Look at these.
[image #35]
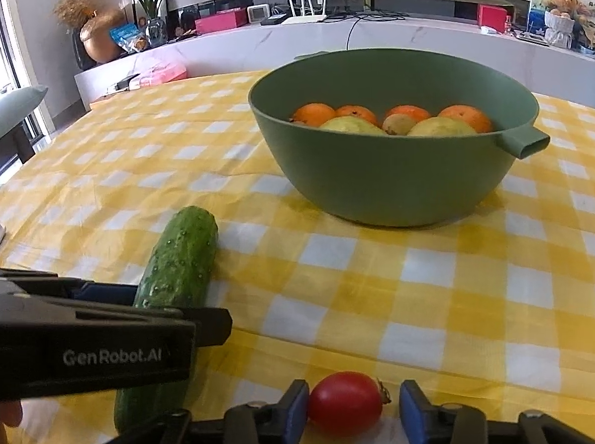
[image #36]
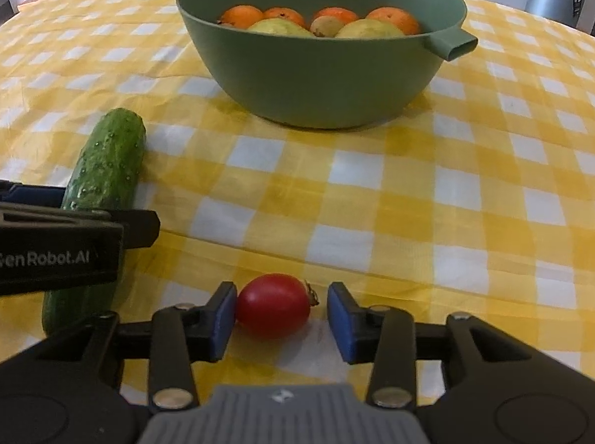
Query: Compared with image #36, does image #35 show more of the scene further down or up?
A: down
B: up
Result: B
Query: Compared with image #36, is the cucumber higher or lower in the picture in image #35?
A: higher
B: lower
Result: B
